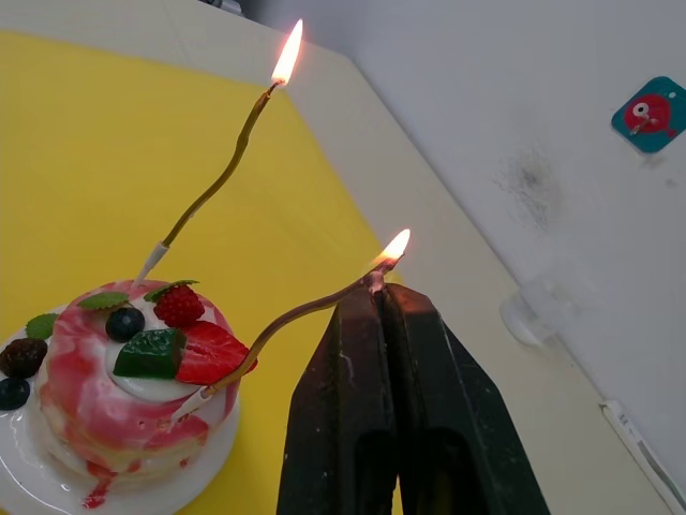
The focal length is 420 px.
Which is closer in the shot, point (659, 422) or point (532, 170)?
point (659, 422)

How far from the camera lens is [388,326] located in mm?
82

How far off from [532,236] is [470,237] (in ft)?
0.327

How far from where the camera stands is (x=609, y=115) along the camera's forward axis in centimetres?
57.9

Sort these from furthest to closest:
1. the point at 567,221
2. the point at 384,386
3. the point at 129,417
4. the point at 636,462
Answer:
1. the point at 567,221
2. the point at 636,462
3. the point at 129,417
4. the point at 384,386

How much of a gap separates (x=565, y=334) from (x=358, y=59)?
2.212ft

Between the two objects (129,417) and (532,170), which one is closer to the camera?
(129,417)

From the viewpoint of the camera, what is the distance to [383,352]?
2.74 inches

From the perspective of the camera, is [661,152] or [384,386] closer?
[384,386]

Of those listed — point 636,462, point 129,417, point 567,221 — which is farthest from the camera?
point 567,221

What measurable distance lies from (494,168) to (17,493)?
695mm

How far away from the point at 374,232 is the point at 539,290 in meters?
0.243

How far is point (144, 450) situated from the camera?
0.164 m

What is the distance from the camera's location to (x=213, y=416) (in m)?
0.180

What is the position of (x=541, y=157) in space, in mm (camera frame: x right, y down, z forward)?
(312, -148, 642)

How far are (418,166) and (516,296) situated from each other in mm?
278

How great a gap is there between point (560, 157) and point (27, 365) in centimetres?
67.2

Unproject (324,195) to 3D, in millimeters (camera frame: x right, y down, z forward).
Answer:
(-19, -64, 470)

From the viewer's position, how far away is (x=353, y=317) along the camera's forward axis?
0.077 metres

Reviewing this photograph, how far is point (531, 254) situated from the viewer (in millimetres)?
656

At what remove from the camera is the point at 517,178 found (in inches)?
26.38

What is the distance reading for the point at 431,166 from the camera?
0.781 m

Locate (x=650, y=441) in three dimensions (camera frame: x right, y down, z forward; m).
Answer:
(0.410, 0.250, 0.544)
